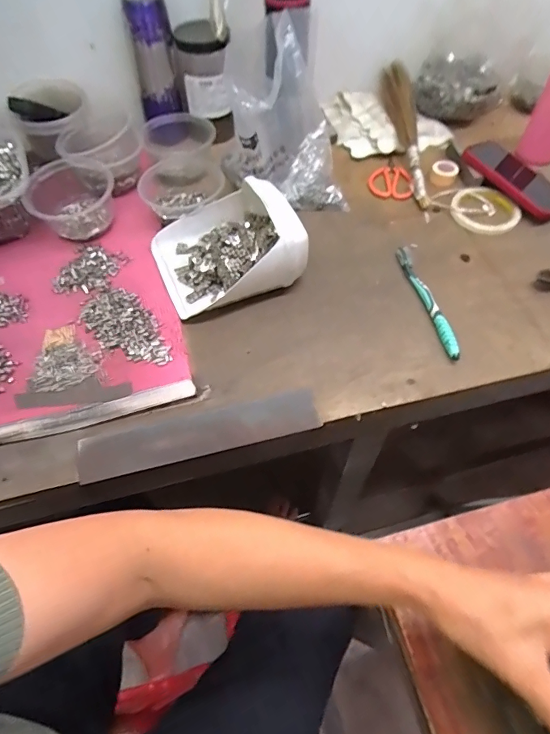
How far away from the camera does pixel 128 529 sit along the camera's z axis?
0.315 meters

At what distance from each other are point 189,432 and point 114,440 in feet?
0.250

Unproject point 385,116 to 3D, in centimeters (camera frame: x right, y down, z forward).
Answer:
(18.2, -41.4, 74.4)

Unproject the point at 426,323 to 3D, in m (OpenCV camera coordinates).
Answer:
(0.184, -0.053, 0.547)

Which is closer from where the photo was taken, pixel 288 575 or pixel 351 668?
pixel 288 575

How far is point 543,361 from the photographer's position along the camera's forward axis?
0.521 meters

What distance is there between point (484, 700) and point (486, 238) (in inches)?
21.26

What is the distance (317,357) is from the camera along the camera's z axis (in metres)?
0.519

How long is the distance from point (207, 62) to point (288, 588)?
0.710 m

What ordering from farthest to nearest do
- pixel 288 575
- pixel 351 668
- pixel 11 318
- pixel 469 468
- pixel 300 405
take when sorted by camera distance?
pixel 469 468 → pixel 351 668 → pixel 11 318 → pixel 300 405 → pixel 288 575

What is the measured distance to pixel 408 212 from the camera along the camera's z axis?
663 mm

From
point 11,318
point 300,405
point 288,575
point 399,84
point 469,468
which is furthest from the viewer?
point 469,468

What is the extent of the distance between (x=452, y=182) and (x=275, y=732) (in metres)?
0.738

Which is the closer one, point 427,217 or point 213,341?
point 213,341

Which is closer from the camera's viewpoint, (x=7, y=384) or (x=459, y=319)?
(x=7, y=384)

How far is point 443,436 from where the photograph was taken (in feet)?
3.580

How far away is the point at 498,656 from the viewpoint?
0.280 meters

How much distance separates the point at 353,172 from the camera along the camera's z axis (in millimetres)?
724

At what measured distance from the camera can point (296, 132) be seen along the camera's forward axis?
25.25 inches

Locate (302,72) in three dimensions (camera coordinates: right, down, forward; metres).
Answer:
(0.037, -0.397, 0.607)

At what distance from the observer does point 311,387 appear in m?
0.499

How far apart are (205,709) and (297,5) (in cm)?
86.2

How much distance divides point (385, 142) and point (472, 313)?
34.7 centimetres
